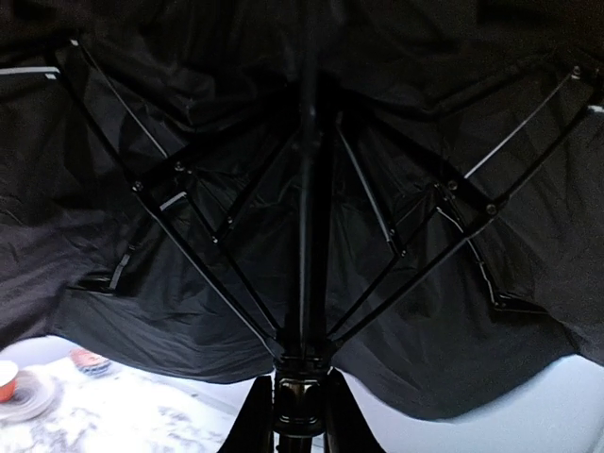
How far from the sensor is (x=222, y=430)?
0.510 m

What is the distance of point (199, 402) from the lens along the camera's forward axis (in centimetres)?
59.1

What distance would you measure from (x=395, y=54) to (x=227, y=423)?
0.638 meters

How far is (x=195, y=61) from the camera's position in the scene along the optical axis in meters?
0.110

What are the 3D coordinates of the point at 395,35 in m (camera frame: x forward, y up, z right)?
(0.102, 0.069, 0.037)

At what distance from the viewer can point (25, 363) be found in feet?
1.925

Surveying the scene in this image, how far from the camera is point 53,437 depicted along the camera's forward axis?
38.8 centimetres

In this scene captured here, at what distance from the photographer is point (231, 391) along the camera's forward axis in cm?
61.2

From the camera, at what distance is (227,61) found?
0.111 metres

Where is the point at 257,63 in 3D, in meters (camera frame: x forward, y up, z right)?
(0.110, 0.059, -0.014)

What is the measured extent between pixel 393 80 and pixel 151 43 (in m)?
0.095

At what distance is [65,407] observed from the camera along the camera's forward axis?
0.481 meters

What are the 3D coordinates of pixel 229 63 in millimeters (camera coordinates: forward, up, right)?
(111, 60, -24)

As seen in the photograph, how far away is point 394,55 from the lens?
4.18 inches

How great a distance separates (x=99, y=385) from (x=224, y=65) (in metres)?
0.760

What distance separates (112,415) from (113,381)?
5.11 inches
